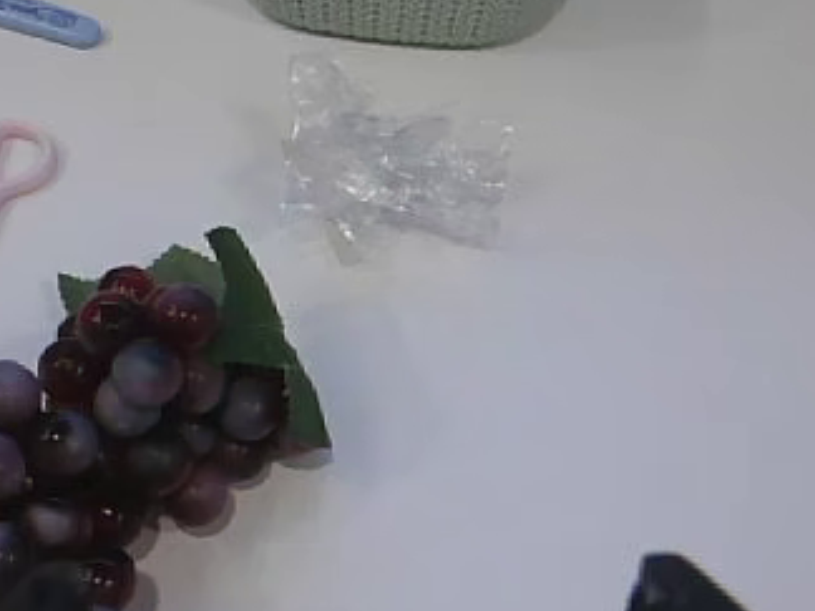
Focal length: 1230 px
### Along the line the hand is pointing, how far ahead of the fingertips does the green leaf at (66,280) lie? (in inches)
About 11.4 inches, forward only.

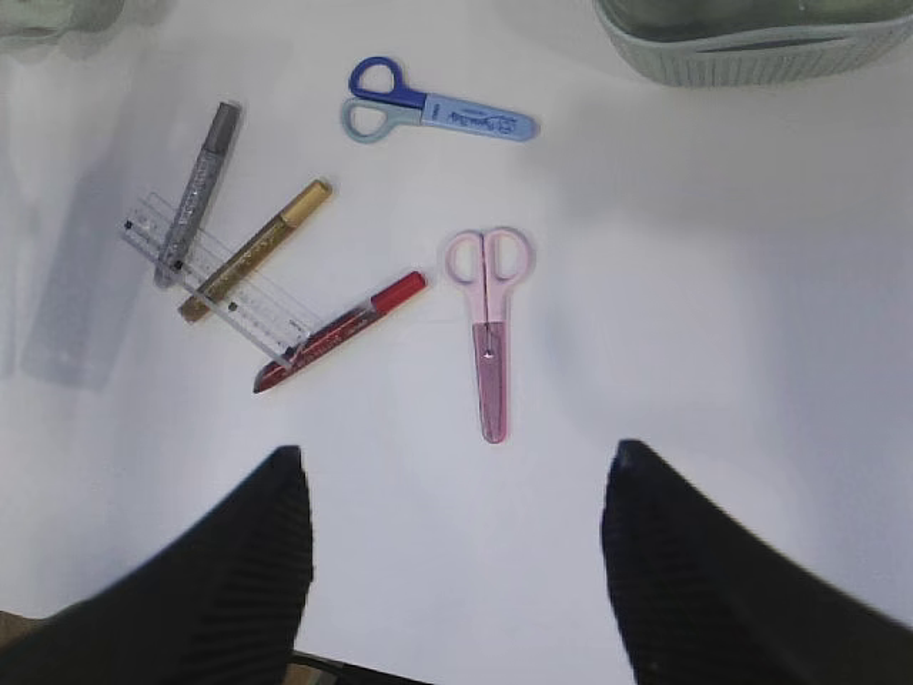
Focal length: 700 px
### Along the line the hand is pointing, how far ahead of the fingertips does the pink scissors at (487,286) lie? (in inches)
About 11.0 inches, forward only.

